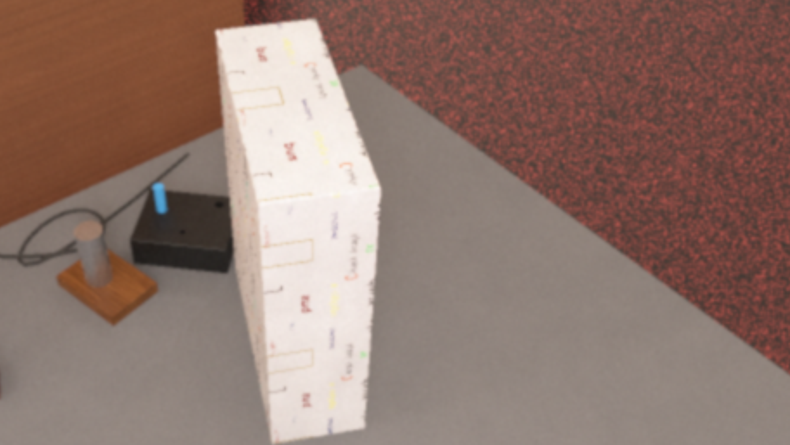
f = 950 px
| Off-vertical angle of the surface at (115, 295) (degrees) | 90 |
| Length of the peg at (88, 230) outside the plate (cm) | 5.4 |
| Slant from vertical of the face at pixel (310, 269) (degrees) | 0 |
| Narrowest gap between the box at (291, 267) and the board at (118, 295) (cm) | 6.7 |
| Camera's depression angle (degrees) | 44 |
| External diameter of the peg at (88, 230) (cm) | 2.2 |
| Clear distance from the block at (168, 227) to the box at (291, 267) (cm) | 0.6 |
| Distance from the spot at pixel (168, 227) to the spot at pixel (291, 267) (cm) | 26.8 |
